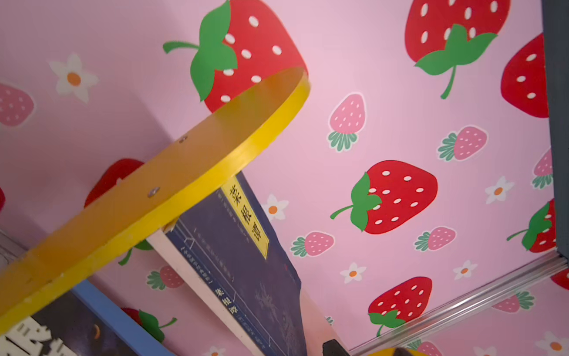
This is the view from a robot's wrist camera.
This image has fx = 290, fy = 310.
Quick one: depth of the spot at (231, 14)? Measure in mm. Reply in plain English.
The distance from the camera to the spot at (231, 14) is 428 mm.
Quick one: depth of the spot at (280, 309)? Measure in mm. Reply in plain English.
The distance from the camera to the spot at (280, 309) is 272 mm.
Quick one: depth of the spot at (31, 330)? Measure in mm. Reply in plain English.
The distance from the camera to the spot at (31, 330) is 285 mm.
